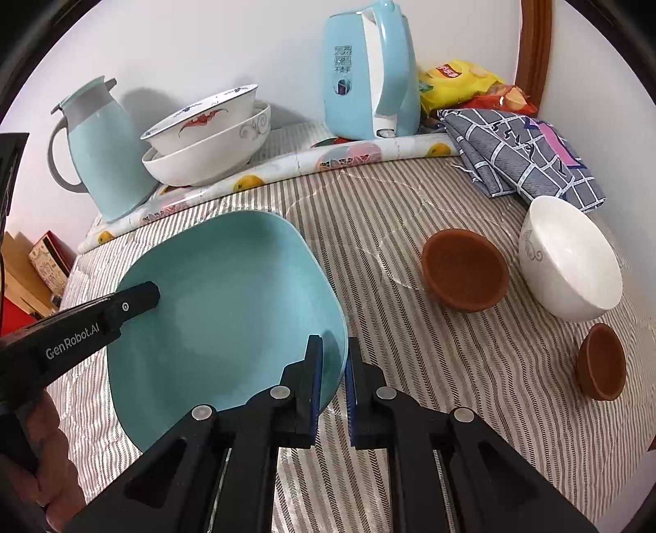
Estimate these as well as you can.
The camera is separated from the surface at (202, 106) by 30.8cm.
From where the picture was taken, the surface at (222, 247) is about 16.5cm away.
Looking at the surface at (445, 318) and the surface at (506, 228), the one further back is the surface at (506, 228).
